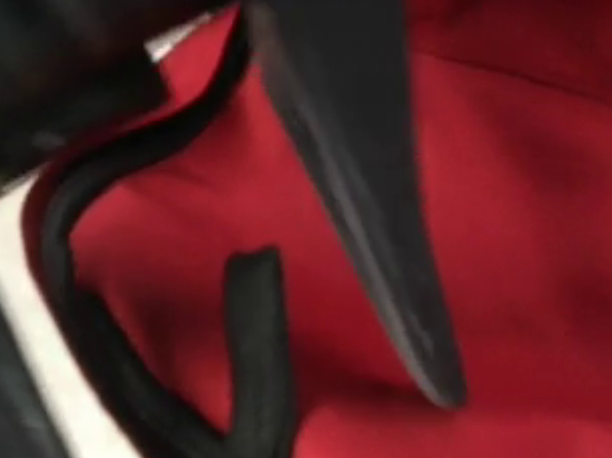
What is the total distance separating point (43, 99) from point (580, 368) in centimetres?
12.8

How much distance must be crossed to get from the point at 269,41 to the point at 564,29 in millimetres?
142

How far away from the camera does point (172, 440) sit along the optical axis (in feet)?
0.60

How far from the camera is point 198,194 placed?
28.2cm

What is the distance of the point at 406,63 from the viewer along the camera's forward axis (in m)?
0.15

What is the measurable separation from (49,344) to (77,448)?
0.139 ft

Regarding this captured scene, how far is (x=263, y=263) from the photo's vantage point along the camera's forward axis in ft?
0.57

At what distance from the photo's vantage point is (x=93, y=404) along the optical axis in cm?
34.2

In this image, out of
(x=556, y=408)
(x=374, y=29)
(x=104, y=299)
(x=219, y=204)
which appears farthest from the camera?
(x=219, y=204)

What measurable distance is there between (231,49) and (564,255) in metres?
0.12

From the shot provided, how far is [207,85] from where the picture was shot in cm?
30.7

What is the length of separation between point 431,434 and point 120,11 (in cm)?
8.3

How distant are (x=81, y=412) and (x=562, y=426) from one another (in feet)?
0.69

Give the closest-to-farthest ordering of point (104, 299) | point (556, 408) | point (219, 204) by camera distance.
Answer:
point (556, 408)
point (104, 299)
point (219, 204)

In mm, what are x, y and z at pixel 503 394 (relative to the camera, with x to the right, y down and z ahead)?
(36, 31, 188)

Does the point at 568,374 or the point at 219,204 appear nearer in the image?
the point at 568,374

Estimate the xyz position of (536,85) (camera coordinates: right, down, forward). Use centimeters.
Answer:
(6.4, -4.0, 27.9)

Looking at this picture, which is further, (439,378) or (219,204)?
(219,204)

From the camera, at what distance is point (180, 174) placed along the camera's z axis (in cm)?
29.0

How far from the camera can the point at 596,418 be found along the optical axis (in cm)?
17.9

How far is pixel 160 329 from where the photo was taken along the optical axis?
210 millimetres

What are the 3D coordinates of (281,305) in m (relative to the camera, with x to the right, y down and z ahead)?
(-0.004, 0.013, 0.172)

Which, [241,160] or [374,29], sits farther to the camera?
[241,160]
